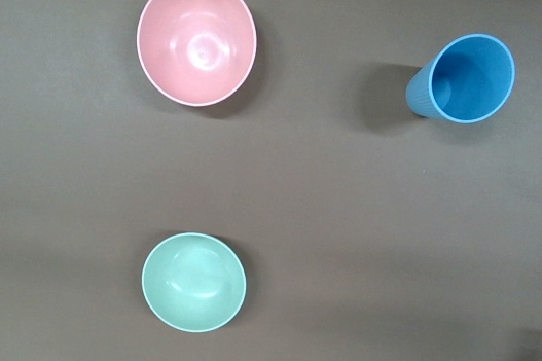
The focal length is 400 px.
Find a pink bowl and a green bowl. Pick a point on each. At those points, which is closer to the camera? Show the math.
Pink bowl: at (196, 43), depth ≈ 48.9 cm
Green bowl: at (192, 276), depth ≈ 56.8 cm
Compare the depths: 48.9 < 56.8
Answer: pink bowl
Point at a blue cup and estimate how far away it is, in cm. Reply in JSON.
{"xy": [464, 84], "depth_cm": 46.6}
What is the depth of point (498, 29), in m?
0.48
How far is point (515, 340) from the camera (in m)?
0.57
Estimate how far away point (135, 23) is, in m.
0.50
